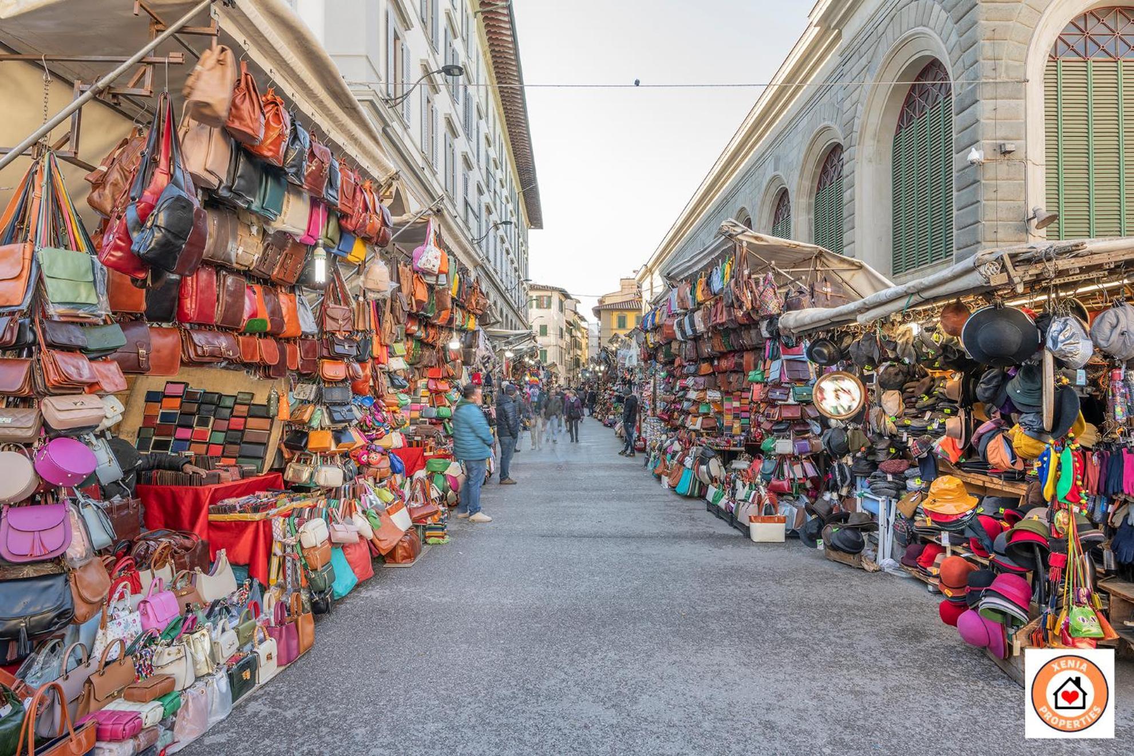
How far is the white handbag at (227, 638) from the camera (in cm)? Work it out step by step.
Endpoints: (222, 619), (225, 662)
Real span ≈ 25.7 cm
Span in the image = √((225 − 222)² + (662 − 619)²) = 43 px
Focal length ≈ 680 px
Depth = focal length × real span / span in the image = 680 × 25.7 / 43 = 406.4 cm
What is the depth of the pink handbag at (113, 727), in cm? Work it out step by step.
Endpoints: (84, 718), (142, 718)
Real span ≈ 26.8 cm
Span in the image = 142 − 84 = 58 px
Depth = focal length × real span / span in the image = 680 × 26.8 / 58 = 314.2 cm
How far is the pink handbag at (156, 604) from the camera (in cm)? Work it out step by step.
Endpoints: (141, 626), (174, 593)
Real span ≈ 27.1 cm
Span in the image = √((174 − 141)² + (626 − 593)²) = 47 px
Depth = focal length × real span / span in the image = 680 × 27.1 / 47 = 392.1 cm
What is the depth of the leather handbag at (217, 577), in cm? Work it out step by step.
Endpoints: (218, 550), (234, 592)
Real span ≈ 30.3 cm
Span in the image = √((234 − 218)² + (592 − 550)²) = 45 px
Depth = focal length × real span / span in the image = 680 × 30.3 / 45 = 457.9 cm
